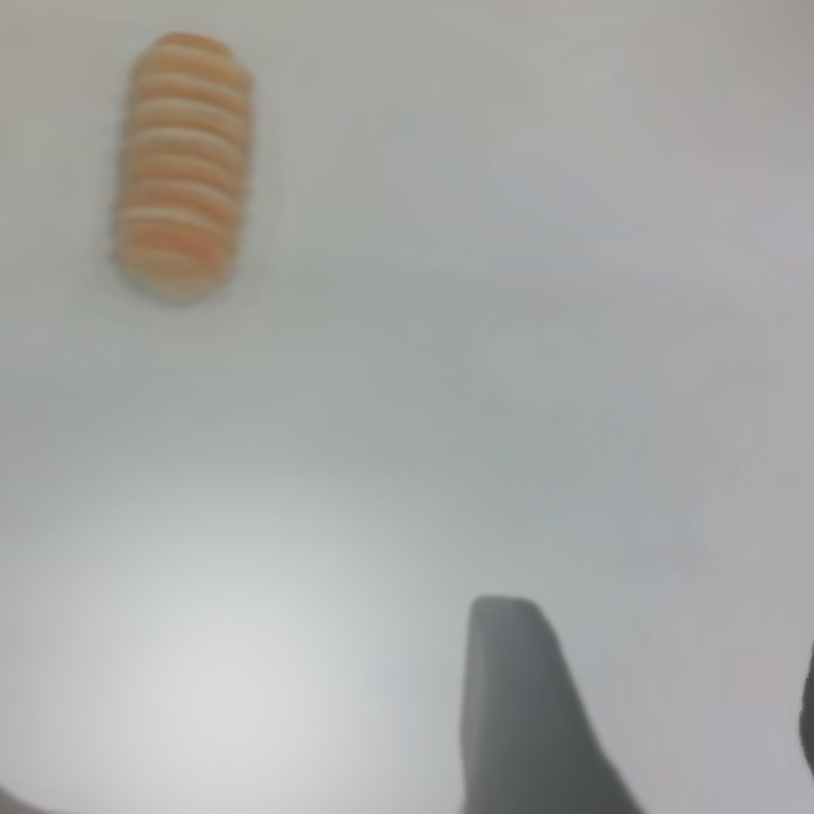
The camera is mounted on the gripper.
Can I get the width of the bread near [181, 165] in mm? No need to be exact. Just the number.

62

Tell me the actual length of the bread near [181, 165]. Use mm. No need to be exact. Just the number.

140

